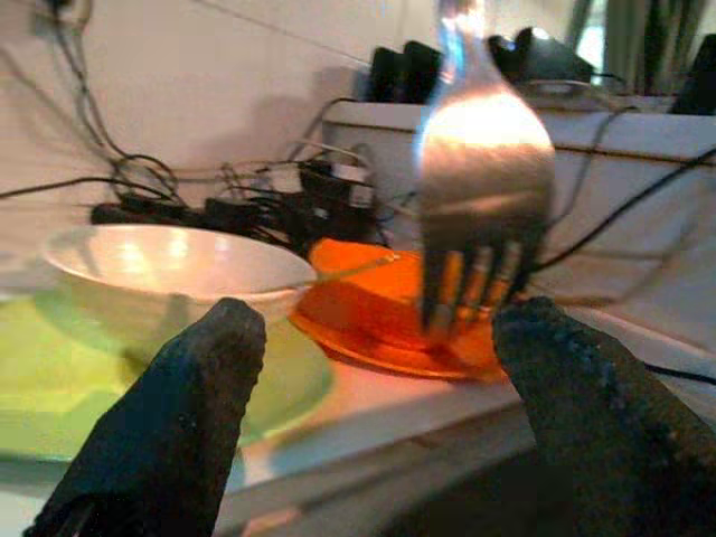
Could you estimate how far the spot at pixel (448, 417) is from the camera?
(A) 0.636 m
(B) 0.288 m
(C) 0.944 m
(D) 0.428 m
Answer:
(B)
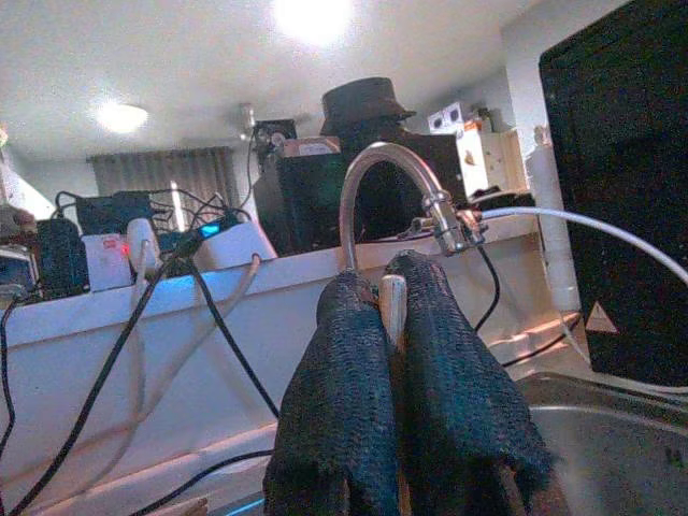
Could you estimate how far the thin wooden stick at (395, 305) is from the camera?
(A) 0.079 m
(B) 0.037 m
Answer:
(A)
